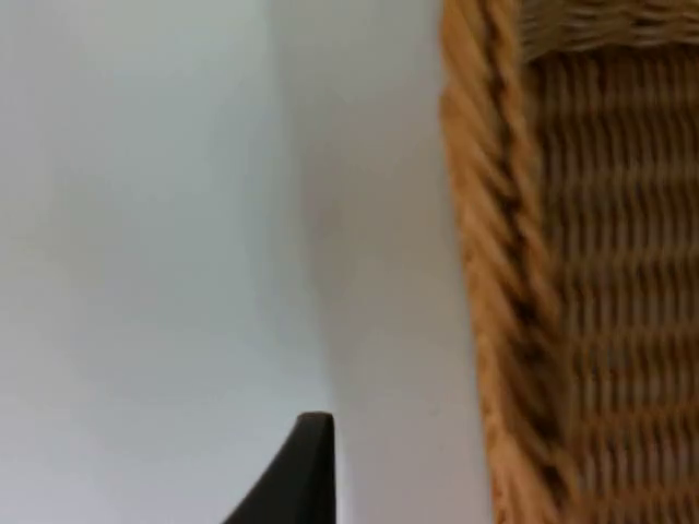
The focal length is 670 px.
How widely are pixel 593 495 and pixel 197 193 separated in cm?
15.2

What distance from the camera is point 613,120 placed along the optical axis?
21.0 cm

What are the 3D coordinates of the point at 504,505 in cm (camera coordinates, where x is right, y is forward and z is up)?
(4.6, 20.7, -7.1)

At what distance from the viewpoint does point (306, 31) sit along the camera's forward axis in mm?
205

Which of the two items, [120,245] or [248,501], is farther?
[120,245]

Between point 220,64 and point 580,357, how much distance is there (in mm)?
140

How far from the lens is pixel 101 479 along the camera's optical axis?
18.8 cm

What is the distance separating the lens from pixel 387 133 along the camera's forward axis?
0.692 ft

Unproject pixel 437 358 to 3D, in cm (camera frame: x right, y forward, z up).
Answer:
(2.7, 21.4, -2.7)

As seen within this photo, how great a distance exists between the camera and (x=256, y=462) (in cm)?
19.9

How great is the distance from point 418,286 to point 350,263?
0.078ft

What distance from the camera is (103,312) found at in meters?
0.188

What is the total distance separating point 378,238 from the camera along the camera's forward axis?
0.209 metres

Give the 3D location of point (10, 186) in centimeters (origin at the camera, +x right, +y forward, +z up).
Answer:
(-9.3, 18.3, 2.4)

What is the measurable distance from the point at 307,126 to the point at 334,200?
0.079 feet

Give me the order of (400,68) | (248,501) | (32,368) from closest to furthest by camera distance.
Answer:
(248,501) < (32,368) < (400,68)

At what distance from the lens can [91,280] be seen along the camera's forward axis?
18.8cm

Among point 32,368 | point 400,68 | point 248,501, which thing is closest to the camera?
point 248,501

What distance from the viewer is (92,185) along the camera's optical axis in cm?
18.8

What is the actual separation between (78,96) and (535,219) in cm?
12.8

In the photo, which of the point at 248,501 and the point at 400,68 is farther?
the point at 400,68

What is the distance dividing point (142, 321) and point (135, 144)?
5.0 cm

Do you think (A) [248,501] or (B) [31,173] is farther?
(B) [31,173]
